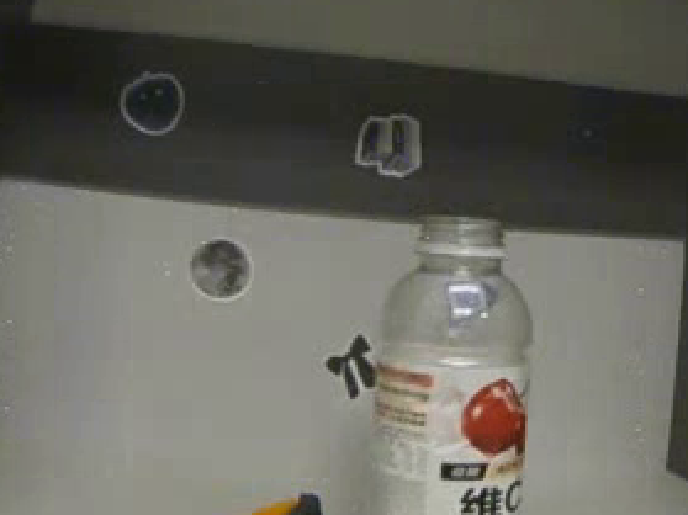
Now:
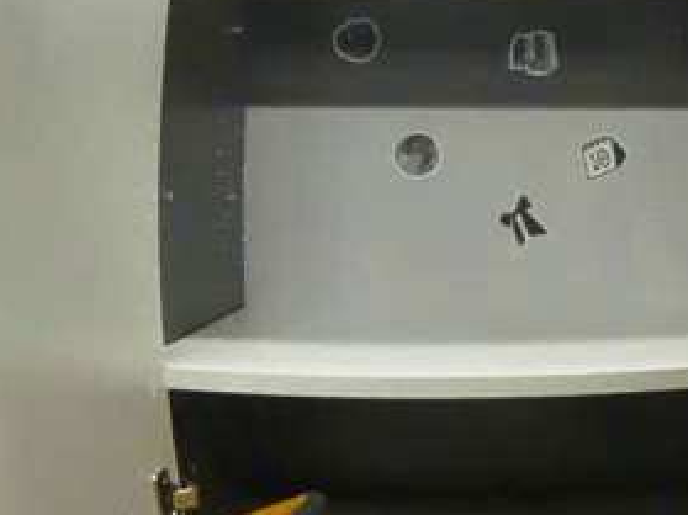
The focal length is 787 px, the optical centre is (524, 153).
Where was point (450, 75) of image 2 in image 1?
[275, 163]
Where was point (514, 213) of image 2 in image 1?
[345, 357]
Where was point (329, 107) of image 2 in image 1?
[108, 191]
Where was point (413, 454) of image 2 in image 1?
out of view
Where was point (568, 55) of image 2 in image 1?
[435, 151]
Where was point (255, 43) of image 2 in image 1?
[14, 93]
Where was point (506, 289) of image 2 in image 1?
[326, 457]
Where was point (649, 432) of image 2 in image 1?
out of view
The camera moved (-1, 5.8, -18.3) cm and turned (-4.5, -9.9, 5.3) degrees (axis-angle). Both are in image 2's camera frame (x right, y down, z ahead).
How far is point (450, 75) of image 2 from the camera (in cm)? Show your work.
In image 1: (275, 163)
Lens distortion: too large to triangulate
Depth by eye ≈ 67.8 cm
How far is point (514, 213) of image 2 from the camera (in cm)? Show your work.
In image 1: (345, 357)
Lens distortion: too large to triangulate
Depth by eye ≈ 68.1 cm
